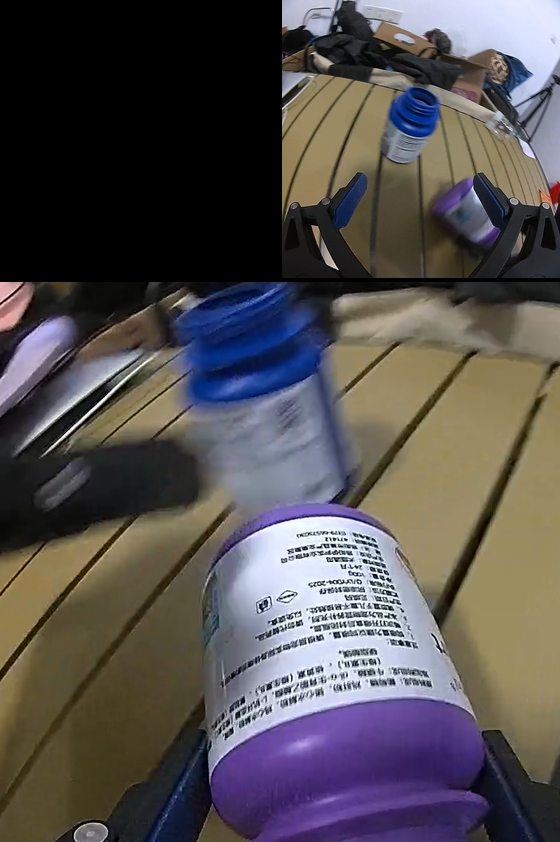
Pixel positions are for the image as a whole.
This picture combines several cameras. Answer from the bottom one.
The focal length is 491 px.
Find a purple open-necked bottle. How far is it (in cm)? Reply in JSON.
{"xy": [335, 697], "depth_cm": 8.8}
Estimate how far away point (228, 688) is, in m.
0.10
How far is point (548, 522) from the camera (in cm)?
19.0
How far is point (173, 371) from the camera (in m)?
0.39
